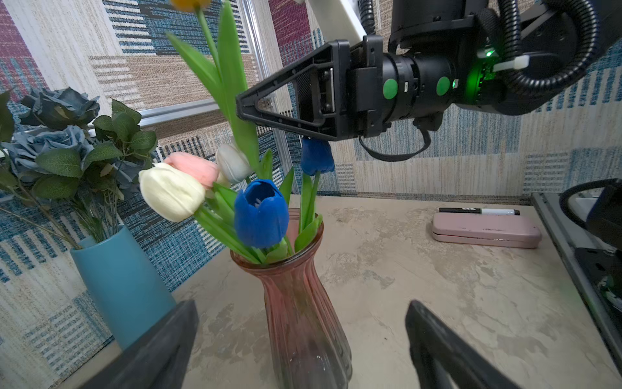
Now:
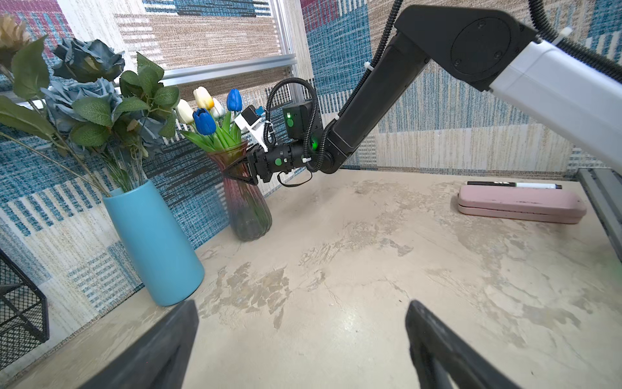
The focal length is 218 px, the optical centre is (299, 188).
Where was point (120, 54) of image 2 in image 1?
[94, 100]
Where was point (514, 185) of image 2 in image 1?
[480, 211]
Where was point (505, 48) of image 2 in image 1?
moved
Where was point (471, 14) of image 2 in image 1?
moved
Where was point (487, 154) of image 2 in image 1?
[454, 181]
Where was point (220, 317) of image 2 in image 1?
[202, 372]
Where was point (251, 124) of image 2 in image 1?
moved
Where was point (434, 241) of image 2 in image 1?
[414, 270]
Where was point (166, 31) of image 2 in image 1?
[144, 70]
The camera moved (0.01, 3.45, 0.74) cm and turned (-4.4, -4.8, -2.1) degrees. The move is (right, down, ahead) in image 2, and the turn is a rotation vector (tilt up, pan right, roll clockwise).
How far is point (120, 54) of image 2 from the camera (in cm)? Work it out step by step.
In image 1: (94, 100)
Lens distortion: small, but non-square pixels can throw off triangulation
Depth ~ 35.4 cm
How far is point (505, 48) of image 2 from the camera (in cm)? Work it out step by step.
In image 1: it moved, so can't triangulate
Depth ~ 22.8 cm
